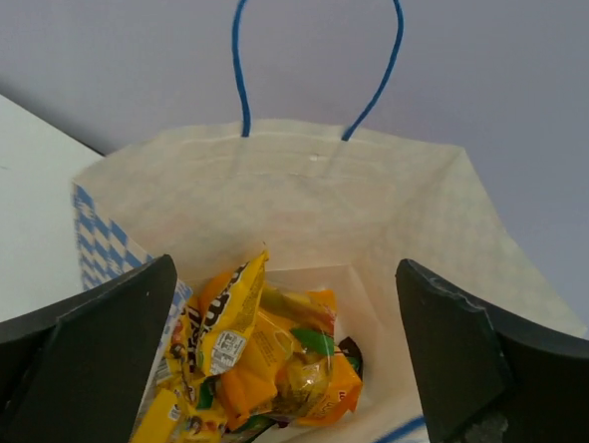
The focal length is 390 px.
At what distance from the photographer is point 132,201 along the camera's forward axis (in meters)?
0.21

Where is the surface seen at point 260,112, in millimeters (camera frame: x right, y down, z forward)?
(-31, -102, 365)

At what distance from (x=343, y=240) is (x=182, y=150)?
230 millimetres

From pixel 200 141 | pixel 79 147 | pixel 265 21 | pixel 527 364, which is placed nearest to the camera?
pixel 527 364

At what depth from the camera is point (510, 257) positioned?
266 mm

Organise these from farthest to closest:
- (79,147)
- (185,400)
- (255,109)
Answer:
(79,147) > (255,109) > (185,400)

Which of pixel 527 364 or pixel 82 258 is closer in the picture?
pixel 527 364

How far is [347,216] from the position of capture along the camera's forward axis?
36.2 cm

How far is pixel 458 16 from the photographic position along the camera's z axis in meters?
0.25

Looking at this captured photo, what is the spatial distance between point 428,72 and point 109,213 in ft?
0.76

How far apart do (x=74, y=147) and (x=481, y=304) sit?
0.53 meters

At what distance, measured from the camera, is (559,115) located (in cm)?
26.3

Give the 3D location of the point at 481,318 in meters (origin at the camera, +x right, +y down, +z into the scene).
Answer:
(0.042, 0.022, 0.087)

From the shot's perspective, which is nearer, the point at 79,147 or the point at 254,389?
the point at 254,389

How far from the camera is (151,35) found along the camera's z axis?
0.35 m

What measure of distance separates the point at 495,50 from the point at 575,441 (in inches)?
10.21

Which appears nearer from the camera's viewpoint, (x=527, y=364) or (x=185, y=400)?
(x=527, y=364)

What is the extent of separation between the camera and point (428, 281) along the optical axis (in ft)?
0.38

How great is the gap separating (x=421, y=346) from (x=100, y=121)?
1.547ft

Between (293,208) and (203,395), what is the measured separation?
0.19 metres

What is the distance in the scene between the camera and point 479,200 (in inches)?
11.22

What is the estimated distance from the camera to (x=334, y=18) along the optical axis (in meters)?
0.28

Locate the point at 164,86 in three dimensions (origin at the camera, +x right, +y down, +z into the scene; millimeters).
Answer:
(-129, -135, 391)
